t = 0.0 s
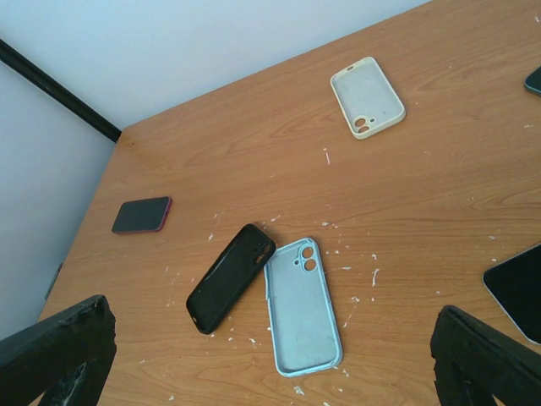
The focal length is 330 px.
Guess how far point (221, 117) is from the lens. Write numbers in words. Six hundred eighty-two millimetres.
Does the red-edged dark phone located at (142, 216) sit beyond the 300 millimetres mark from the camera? Yes.
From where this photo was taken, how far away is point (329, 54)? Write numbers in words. Five hundred ninety-nine millimetres.
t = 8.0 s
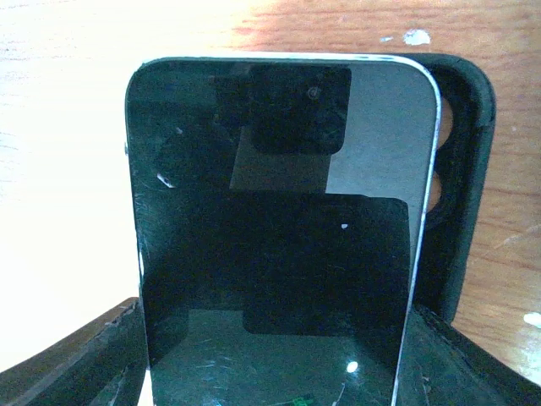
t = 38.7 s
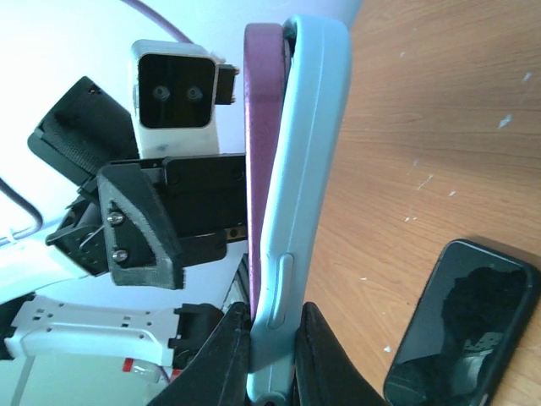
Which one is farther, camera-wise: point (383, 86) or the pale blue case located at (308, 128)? Point (383, 86).
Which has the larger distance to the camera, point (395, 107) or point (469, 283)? Point (395, 107).
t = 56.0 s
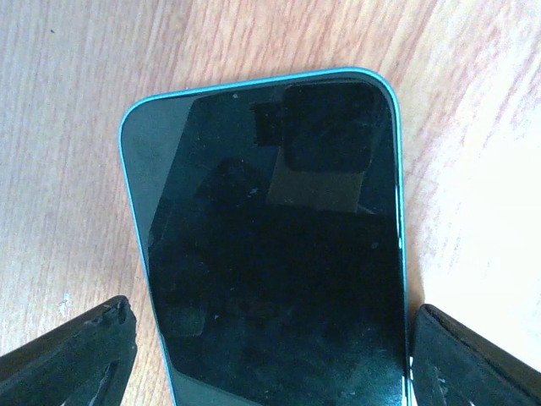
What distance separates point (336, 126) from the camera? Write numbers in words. Eighty-one millimetres.
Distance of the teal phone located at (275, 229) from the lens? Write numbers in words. Ninety millimetres.
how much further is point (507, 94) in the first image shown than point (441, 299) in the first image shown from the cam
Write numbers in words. Sixty-eight millimetres.
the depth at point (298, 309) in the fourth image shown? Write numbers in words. Ninety-three millimetres.
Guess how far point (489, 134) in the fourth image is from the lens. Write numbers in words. Eighty-two millimetres.
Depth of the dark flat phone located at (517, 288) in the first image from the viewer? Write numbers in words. Two hundred eighty-six millimetres.
